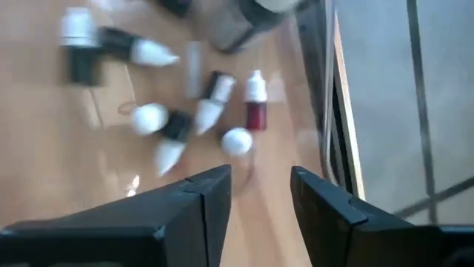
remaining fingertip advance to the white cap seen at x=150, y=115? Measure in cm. 5.2 cm
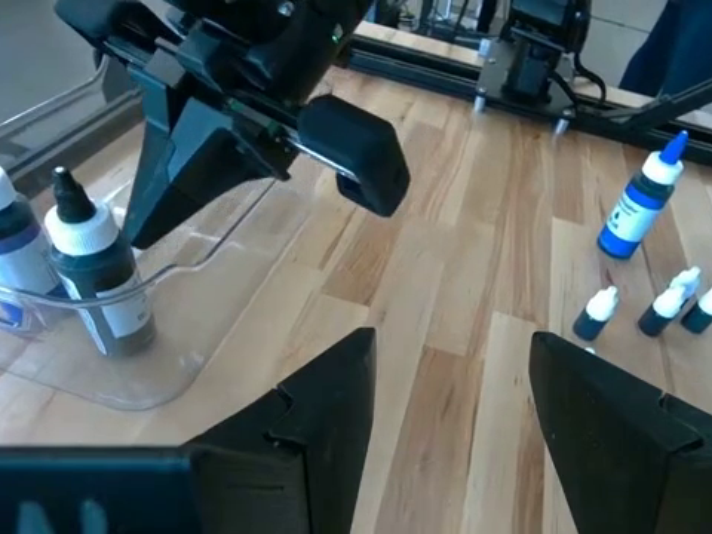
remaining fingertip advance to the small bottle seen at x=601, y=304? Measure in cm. 21.8 cm
